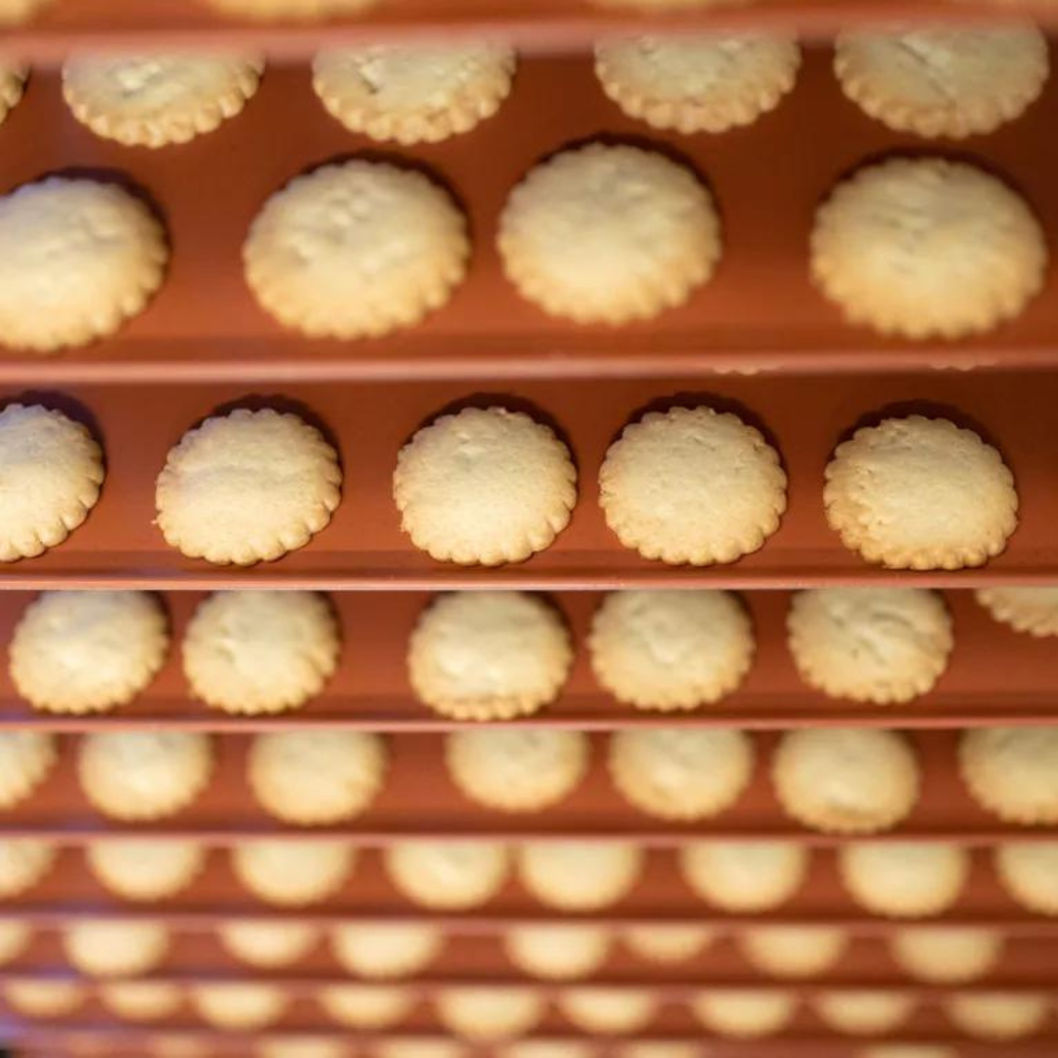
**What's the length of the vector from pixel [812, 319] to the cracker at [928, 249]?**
around 4.6 cm

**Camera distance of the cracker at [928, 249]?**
around 49.6 cm

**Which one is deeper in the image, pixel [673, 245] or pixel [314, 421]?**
pixel [314, 421]

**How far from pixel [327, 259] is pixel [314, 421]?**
around 7.2 cm

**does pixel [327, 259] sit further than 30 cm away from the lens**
yes

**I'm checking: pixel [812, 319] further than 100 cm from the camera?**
no

